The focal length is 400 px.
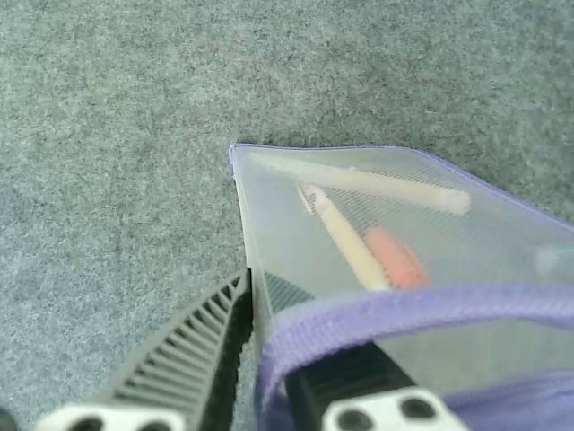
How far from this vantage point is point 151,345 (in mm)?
94

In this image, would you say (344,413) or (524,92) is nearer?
(344,413)

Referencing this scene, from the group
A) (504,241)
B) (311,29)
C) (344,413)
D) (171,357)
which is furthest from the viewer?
(311,29)

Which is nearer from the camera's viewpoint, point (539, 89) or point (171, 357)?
point (171, 357)

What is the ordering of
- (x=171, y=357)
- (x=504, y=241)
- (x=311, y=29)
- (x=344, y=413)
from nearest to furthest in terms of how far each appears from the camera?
(x=344, y=413), (x=171, y=357), (x=504, y=241), (x=311, y=29)

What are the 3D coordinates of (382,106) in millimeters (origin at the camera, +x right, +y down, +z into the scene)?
(69, -79, 291)

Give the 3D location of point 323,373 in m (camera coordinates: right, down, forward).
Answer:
(0.008, 0.033, 0.086)

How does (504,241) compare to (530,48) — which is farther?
(530,48)

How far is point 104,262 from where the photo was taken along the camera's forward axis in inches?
10.68

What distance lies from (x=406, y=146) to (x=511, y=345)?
147 mm

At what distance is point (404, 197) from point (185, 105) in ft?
0.533

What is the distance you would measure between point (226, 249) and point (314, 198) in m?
0.071

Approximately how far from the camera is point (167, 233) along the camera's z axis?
27.5 cm

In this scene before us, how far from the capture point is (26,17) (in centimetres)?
28.1

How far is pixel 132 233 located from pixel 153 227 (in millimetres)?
15

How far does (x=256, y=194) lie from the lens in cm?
25.5

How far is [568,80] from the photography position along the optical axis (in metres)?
0.301

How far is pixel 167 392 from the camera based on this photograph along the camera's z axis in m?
0.082

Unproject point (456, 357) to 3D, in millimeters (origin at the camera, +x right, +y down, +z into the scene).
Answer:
(108, 89, 258)

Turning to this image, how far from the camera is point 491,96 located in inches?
11.68

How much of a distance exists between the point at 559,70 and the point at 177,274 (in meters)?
0.315

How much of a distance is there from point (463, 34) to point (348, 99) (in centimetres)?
9.9

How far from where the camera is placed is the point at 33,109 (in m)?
0.276
